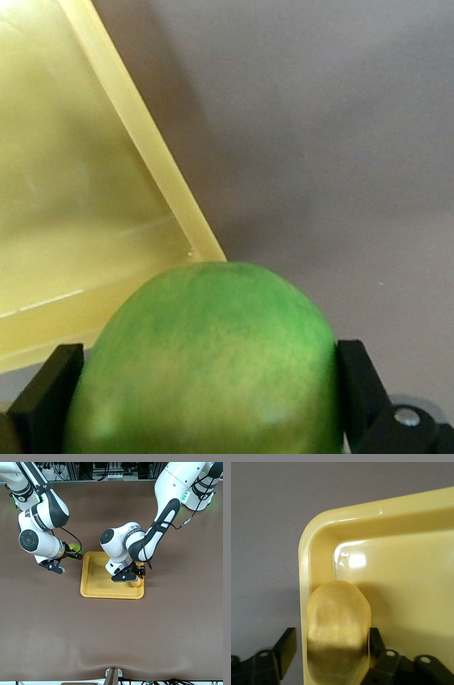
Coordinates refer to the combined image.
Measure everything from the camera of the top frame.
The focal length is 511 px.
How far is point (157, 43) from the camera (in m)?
0.258
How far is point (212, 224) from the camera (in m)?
0.307
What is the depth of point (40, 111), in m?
0.274
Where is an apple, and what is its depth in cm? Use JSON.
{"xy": [201, 381], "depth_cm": 11.6}
